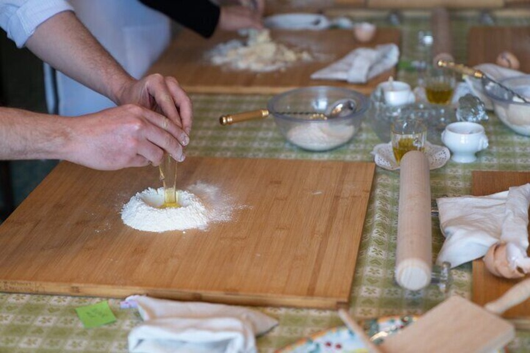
Width-wise, the white ceramic cup seen at <464, 140> comes in at 0.3 feet.
In real life, the lace doily is about 0.5 feet long.
In this photo, of the wooden rolling pin seen at <414, 223> and the white ceramic cup seen at <464, 140>, the one closer to the camera is the wooden rolling pin.
Relative to the camera, the folded cloth napkin seen at <361, 64> sits at a depth of 9.1 feet.
Measured across, the wooden rolling pin seen at <414, 223> comes to 0.2 feet.
The actual length of the glass mixing bowl seen at <314, 123> is close to 0.6 feet.
